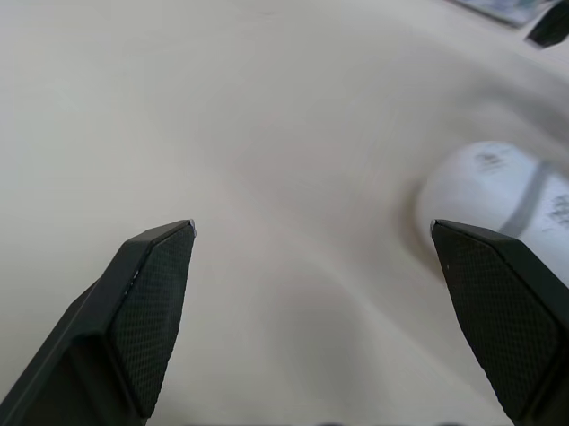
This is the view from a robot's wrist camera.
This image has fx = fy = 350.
Tell me the distance from the viewpoint to the point at (548, 290). (Unit: cm) No need to be exact. Write numbers in words. Six centimetres.
Looking at this photo, what's the depth of the point at (308, 254) (cm)? No need to be exact. Write numbers in words. Fourteen centimetres.
Compute the depth of the point at (491, 305) in camera coordinates. (Unit: cm) No need to be exact. Write numbers in words. Seven centimetres.
what depth is the point at (134, 338) at
(Unit: cm) No need to be exact. Write numbers in words. Six centimetres.
